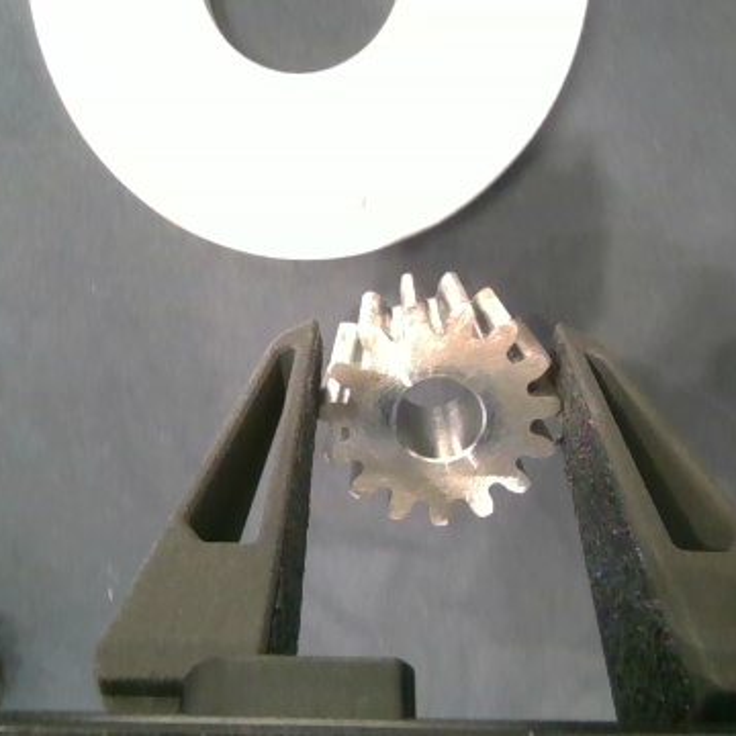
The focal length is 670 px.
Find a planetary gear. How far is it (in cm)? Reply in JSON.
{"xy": [438, 416], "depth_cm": 12.6}
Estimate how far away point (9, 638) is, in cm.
21.1
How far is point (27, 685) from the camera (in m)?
0.215
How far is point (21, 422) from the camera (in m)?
0.195
